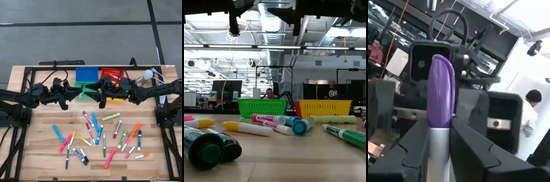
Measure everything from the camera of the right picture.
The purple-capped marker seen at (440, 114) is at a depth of 0.09 m.
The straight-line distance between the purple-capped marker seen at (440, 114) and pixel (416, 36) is 4.57 m.
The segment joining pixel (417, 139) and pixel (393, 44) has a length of 4.57 m.
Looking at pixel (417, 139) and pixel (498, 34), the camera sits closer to pixel (417, 139).
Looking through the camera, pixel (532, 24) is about 4.40 m away.
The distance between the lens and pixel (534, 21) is 4.26 m.
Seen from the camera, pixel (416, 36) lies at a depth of 4.40 m.
